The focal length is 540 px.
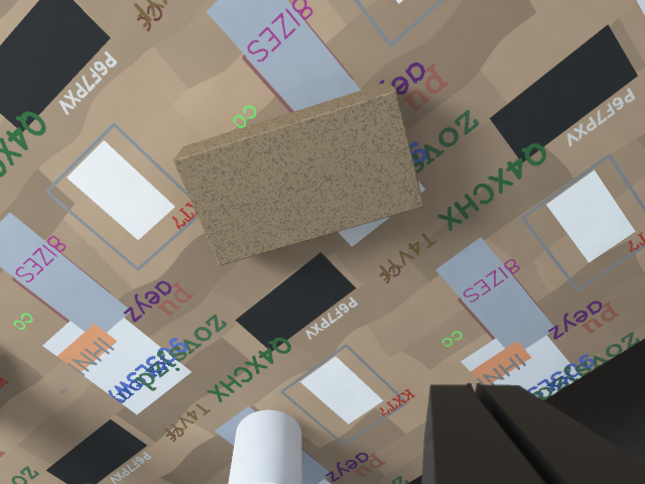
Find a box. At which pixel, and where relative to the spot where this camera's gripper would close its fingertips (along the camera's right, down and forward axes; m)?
(301,174), offset (-0.042, -0.074, 0.210)

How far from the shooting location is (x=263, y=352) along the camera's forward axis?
16.23 inches

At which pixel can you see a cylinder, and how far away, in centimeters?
(267, 450), 39.8 centimeters

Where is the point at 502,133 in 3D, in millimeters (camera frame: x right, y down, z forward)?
(116, -70, 345)

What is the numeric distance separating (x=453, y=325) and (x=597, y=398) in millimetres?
387

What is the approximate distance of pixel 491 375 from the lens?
0.429 metres

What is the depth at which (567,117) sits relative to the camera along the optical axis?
13.47 inches

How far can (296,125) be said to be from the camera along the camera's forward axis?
306 mm

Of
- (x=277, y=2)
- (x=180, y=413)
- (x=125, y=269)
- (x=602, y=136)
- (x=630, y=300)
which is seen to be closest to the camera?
(x=277, y=2)

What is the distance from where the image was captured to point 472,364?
42.4cm

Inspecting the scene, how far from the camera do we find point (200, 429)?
44.3cm

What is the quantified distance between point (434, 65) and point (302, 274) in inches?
6.51

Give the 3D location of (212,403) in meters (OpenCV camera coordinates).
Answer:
(-0.089, 0.130, 0.432)

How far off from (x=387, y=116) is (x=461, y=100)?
60 millimetres

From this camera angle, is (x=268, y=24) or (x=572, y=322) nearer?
(x=268, y=24)

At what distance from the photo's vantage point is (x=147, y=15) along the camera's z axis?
309 mm

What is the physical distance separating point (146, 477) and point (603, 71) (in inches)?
18.43

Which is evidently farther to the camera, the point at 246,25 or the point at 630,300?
the point at 630,300

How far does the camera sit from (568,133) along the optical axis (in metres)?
0.347
